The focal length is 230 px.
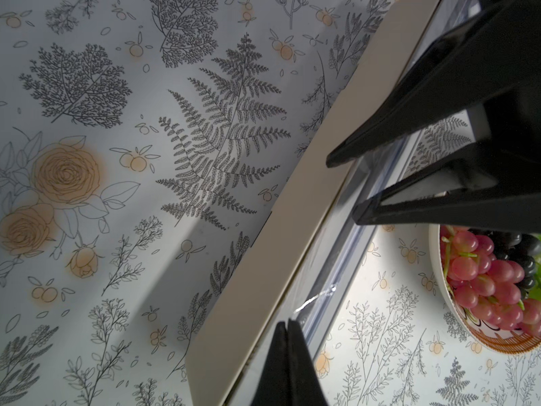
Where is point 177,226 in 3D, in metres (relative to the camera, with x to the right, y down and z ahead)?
(-0.071, 0.017, 0.181)

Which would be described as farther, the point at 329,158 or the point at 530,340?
the point at 530,340

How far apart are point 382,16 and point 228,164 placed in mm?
226

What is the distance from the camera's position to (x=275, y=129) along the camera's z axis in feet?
0.666

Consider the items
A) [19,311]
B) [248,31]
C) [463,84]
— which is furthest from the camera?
[248,31]

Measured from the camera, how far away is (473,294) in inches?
7.95

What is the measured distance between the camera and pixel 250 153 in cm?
19.7

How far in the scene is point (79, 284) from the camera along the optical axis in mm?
165

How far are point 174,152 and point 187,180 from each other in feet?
0.073

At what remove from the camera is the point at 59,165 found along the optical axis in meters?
0.167

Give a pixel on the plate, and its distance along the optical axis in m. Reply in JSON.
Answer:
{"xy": [512, 346], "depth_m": 0.207}

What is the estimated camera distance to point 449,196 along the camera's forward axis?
9.5 cm

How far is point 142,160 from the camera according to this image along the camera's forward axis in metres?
0.178

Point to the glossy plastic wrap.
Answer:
(314,297)

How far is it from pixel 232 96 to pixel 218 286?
0.148m

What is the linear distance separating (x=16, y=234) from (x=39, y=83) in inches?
3.80

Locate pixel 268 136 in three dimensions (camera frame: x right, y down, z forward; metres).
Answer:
(-0.001, -0.055, 0.201)

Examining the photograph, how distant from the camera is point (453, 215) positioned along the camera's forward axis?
0.091m
